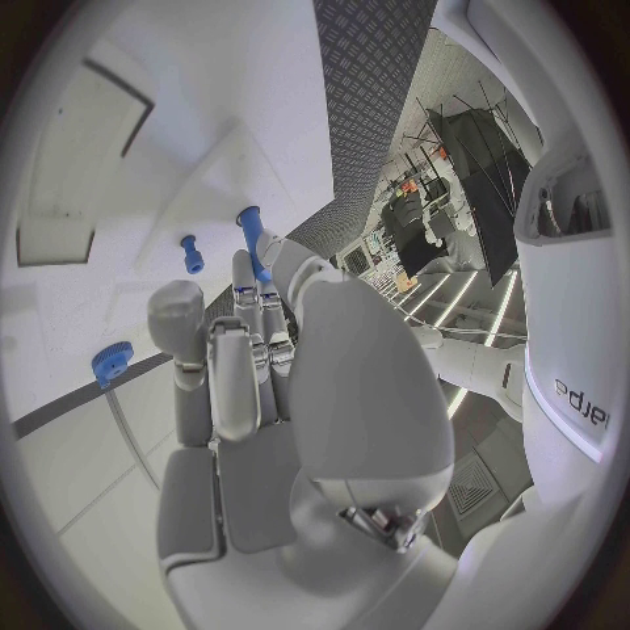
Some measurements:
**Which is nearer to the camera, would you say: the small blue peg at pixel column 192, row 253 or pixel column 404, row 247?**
The small blue peg at pixel column 192, row 253

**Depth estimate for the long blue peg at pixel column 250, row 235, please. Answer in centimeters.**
12.7 cm

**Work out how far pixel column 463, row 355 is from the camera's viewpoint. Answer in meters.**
0.313 m

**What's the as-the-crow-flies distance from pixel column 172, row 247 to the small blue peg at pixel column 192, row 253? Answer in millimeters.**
17 mm

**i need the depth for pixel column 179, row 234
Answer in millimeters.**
96 mm

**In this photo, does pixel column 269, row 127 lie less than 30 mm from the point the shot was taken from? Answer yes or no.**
No

